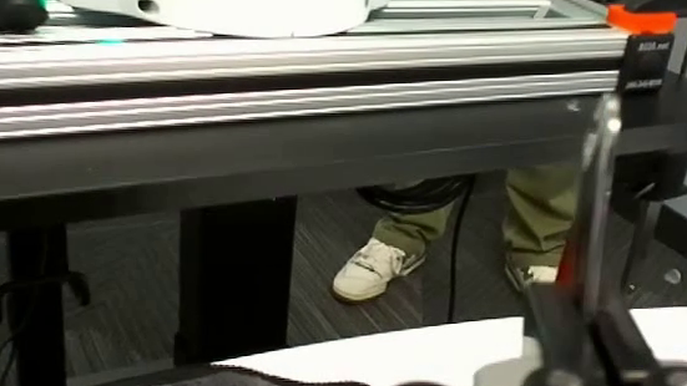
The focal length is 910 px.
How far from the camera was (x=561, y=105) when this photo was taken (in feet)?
1.746

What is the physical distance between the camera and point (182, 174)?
1.305 ft

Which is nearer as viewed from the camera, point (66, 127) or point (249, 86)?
point (66, 127)

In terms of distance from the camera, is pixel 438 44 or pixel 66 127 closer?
pixel 66 127

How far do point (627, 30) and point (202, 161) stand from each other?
290mm

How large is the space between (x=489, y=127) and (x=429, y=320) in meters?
1.404

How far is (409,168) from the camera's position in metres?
0.449

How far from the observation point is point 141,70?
1.382 ft

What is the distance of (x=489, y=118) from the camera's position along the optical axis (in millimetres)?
501

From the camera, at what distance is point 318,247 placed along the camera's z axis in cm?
210.3

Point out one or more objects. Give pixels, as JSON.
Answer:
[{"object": "silver spatula", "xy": [597, 204]}]

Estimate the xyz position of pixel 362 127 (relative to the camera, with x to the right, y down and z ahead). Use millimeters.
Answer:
(10, -33, 467)

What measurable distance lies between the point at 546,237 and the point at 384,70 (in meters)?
1.434

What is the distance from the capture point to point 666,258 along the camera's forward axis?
7.112ft

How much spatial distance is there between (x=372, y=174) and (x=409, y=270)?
1594 millimetres

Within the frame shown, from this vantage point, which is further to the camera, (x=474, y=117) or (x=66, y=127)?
(x=474, y=117)

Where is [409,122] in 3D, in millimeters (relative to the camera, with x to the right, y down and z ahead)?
(35, -37, 481)

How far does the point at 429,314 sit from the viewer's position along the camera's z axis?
1.876 m
